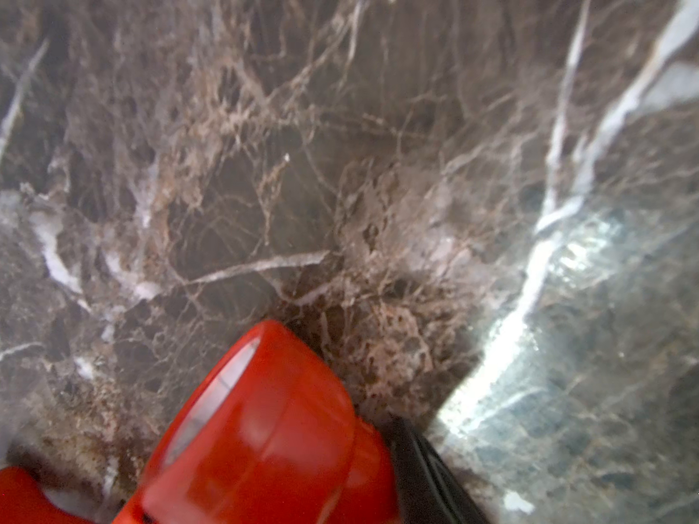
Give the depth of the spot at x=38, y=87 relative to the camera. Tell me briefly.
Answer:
Depth: 0.084 meters.
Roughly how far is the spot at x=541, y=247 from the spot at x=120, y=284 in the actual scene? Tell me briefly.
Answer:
roughly 0.134 meters
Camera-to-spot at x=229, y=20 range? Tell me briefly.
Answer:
It's 0.076 meters away.
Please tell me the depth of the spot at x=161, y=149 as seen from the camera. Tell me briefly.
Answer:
It's about 0.086 meters away.
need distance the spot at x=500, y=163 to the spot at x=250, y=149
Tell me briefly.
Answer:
It comes to 0.068 meters.
